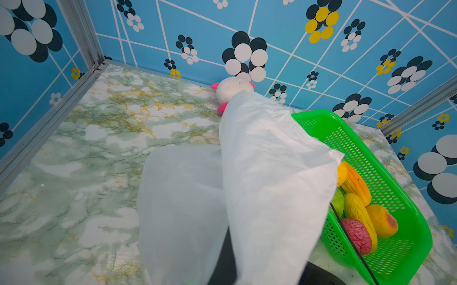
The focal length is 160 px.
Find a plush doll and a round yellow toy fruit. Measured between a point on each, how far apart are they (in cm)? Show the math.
Plush doll: pixel (230, 85), depth ≈ 47.5 cm
Round yellow toy fruit: pixel (384, 222), depth ≈ 38.5 cm
Gap across the image ≈ 50.1 cm
Depth gap = 47.5 - 38.5 = 9.0 cm
Straight-line distance = sqrt(gap across the image^2 + depth gap^2) = sqrt(50.1^2 + 9.0^2) = 50.9 cm
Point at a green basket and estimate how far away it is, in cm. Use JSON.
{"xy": [400, 254], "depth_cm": 32.5}
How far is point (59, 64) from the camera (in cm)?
40.9
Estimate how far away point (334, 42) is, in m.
0.487
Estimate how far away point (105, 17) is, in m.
0.435
